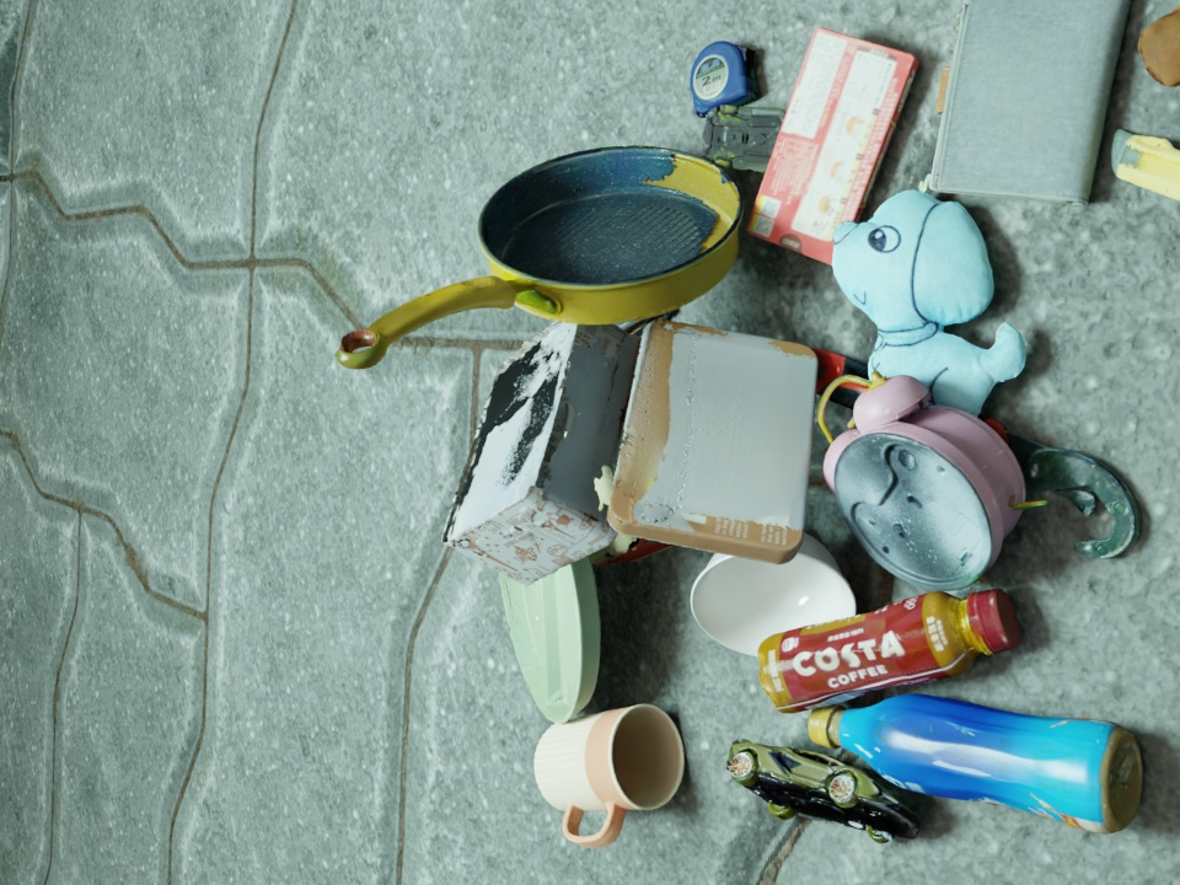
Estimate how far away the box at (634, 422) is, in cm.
81.0
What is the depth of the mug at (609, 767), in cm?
94.6
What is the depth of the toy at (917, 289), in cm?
75.8
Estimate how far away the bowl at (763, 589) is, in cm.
83.1
